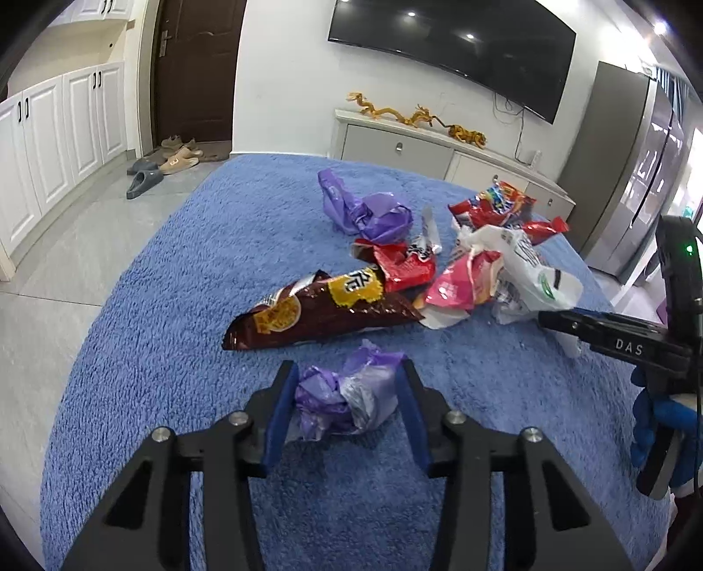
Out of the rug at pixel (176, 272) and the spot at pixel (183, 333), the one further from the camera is the rug at pixel (176, 272).
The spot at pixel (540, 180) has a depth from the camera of 130.7 cm.
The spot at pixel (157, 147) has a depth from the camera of 162.1 cm.
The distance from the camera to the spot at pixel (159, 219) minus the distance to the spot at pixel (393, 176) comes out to 61.6 cm.
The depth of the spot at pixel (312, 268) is 19.3 cm.
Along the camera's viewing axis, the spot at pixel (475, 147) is 125.2 cm out.
